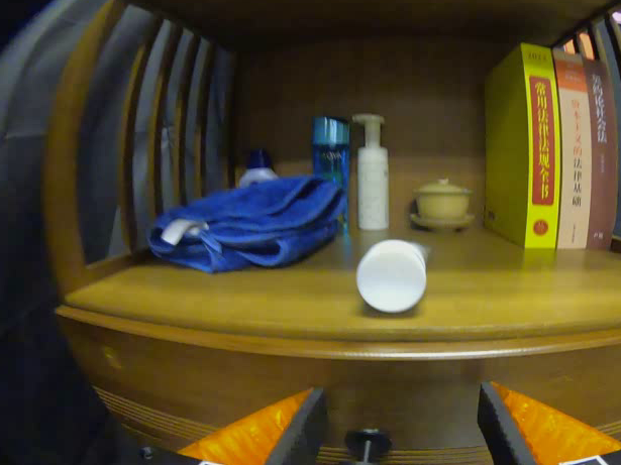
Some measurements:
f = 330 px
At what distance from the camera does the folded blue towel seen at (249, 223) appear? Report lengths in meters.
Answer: 0.279 meters
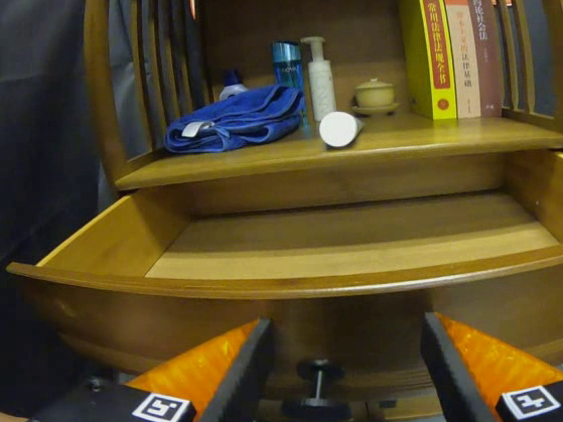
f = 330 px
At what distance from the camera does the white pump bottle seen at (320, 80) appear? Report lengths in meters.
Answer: 0.548 meters
